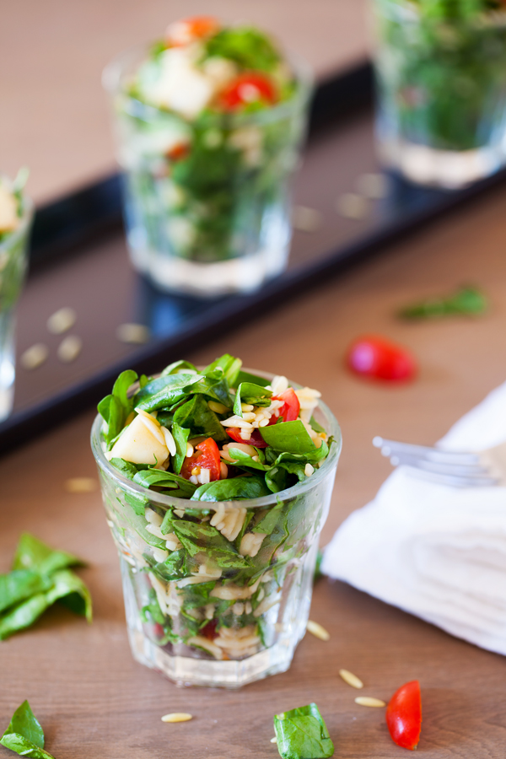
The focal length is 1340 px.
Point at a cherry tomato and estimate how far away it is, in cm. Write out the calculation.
Location: (406, 715)
Edges: (403, 747), (407, 682)
Span in pixels = sqrt((407 - 403)^2 + (747 - 682)^2) = 65 px
Actual span: about 2.1 cm
Distance = focal length * actual span / span in pixels = 1340 * 2.1 / 65 = 43.3 cm
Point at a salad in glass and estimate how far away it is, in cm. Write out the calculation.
Location: (216, 514)
Edges: (211, 364), (221, 683)
Span in pixels = sqrt((221 - 211)^2 + (683 - 364)^2) = 319 px
Actual span: about 10.2 cm
Distance = focal length * actual span / span in pixels = 1340 * 10.2 / 319 = 42.8 cm
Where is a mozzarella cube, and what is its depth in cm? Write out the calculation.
Location: (139, 445)
Edges: (118, 438), (168, 454)
Span in pixels = sqrt((168 - 118)^2 + (454 - 438)^2) = 52 px
Actual span: about 1.6 cm
Distance = focal length * actual span / span in pixels = 1340 * 1.6 / 52 = 41.2 cm
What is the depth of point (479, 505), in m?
0.472
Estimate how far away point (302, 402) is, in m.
0.445
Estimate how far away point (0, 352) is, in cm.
56.1
